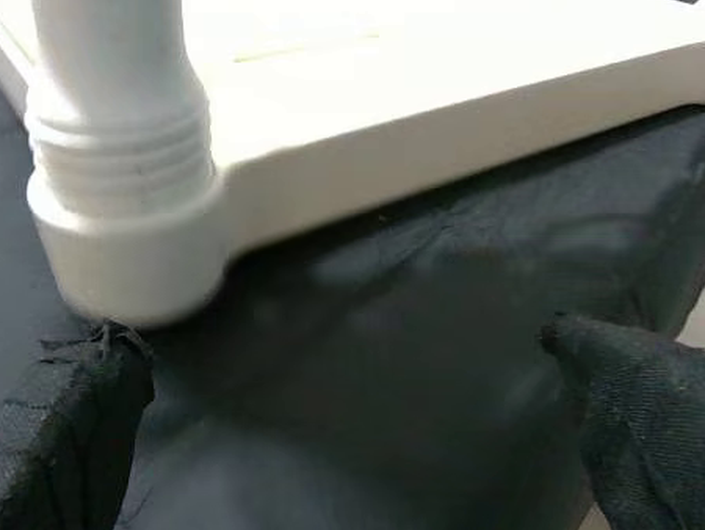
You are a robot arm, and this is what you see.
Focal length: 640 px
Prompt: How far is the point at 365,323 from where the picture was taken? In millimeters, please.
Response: 185 mm, roughly.

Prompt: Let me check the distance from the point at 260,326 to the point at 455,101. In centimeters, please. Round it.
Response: Around 10 cm, point to point.

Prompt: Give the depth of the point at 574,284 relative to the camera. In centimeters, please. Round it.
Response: Depth: 21 cm.

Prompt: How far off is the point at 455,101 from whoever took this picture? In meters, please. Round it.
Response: Maybe 0.22 m.

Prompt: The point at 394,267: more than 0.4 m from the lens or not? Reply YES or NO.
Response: NO.

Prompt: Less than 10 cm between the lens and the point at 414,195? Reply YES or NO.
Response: NO.

